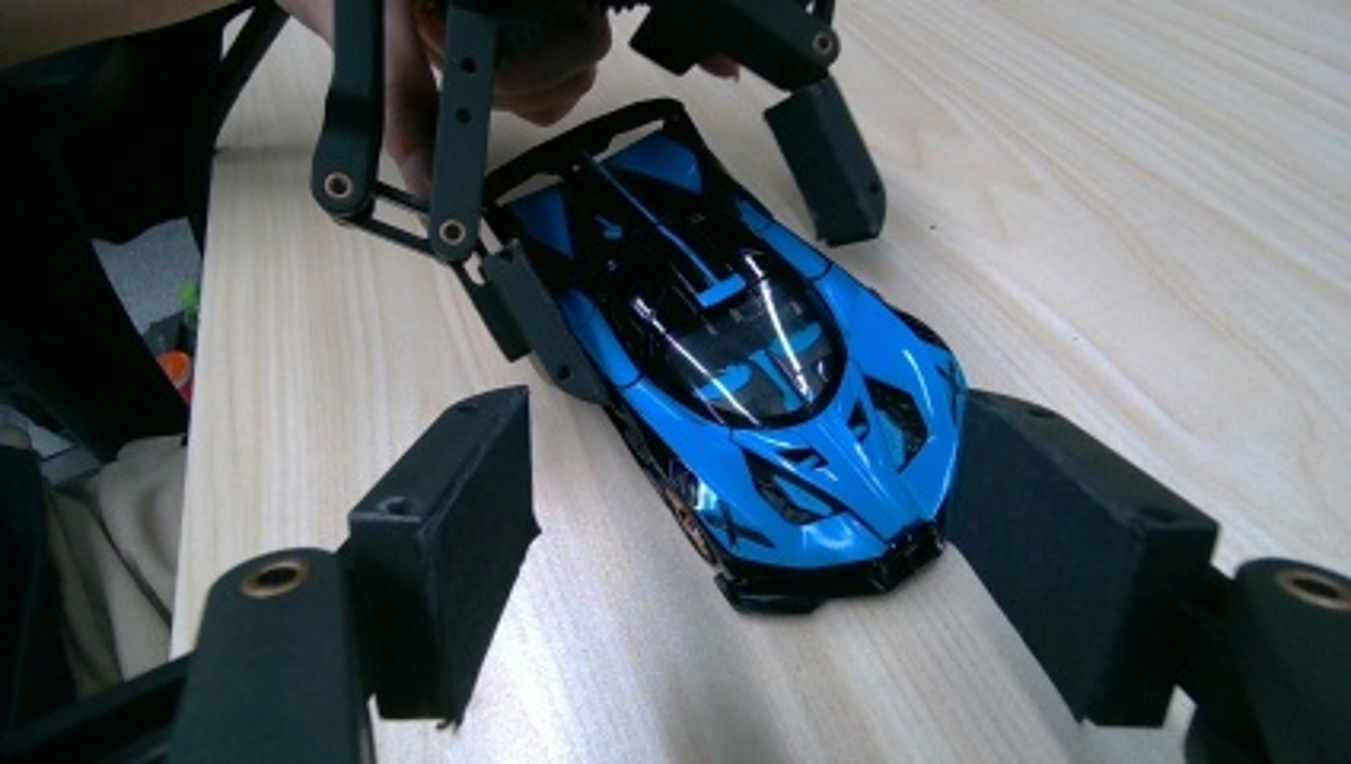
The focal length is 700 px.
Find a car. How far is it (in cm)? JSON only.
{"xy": [785, 396], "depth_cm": 14.6}
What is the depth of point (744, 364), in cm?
15.1
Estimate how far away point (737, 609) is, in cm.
14.2
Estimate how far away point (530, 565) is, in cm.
15.6
